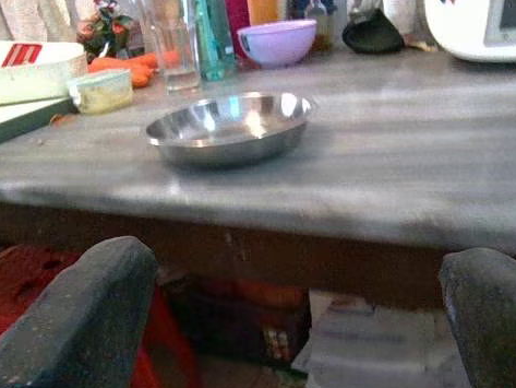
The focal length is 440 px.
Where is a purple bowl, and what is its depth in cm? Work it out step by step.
Position in the image: (275, 44)
Opposite edges: (243, 50), (314, 37)
Apparent size = sqrt((314 - 243)^2 + (50 - 37)^2) = 72 px
Actual size ≈ 12.2 cm
Distance = focal length * actual size / apparent size = 440 * 12.2 / 72 = 74.6 cm
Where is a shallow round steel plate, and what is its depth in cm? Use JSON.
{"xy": [273, 118], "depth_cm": 40.9}
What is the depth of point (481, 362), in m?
0.085
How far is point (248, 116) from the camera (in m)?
0.424
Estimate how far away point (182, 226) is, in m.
0.339
